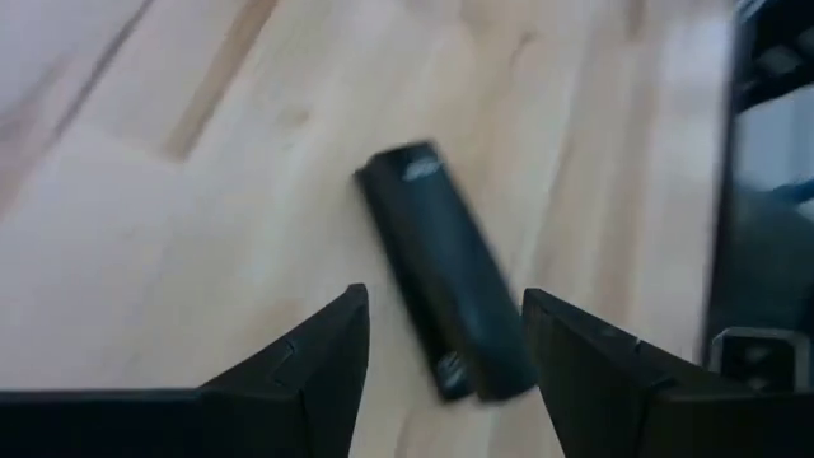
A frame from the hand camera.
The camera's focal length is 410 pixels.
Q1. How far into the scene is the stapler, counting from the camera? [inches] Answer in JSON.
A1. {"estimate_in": 6.1}

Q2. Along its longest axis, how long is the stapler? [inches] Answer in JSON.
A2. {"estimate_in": 4.1}

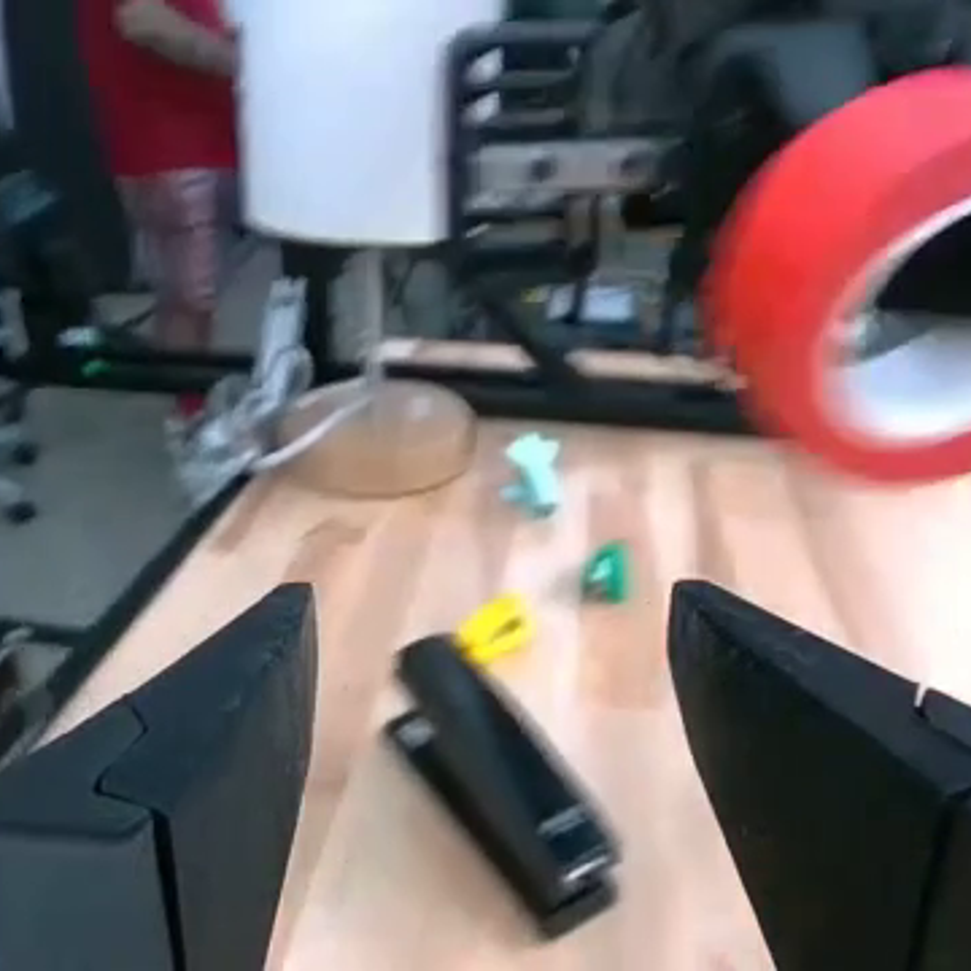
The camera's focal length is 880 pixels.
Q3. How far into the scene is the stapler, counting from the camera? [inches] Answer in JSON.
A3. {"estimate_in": 12.3}

